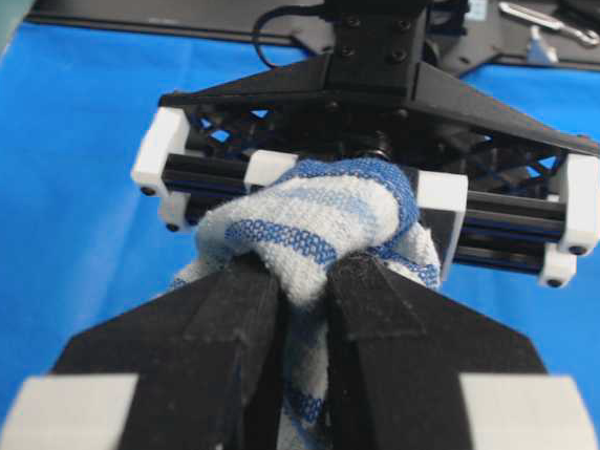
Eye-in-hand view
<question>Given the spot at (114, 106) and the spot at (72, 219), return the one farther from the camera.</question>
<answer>The spot at (114, 106).</answer>
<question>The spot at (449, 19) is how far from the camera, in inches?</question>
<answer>24.9in.</answer>
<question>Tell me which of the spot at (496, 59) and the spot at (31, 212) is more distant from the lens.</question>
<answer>The spot at (496, 59).</answer>
